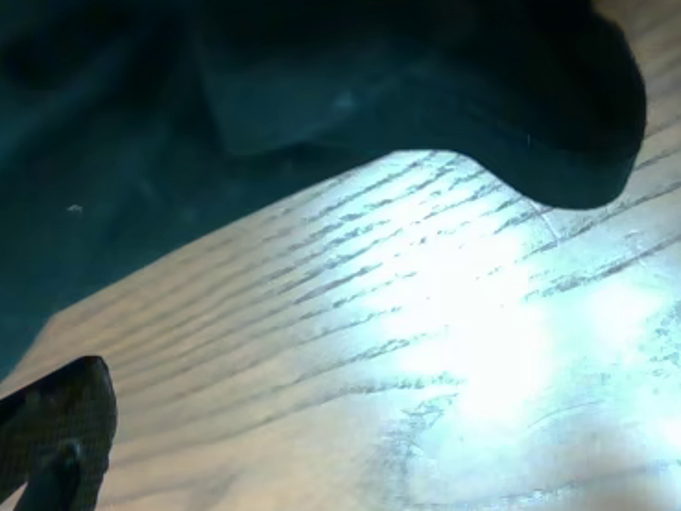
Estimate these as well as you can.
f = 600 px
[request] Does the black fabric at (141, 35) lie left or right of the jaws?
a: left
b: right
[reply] a
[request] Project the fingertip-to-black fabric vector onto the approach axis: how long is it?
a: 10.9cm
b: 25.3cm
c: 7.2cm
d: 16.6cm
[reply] c
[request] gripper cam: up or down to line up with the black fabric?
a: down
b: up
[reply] b
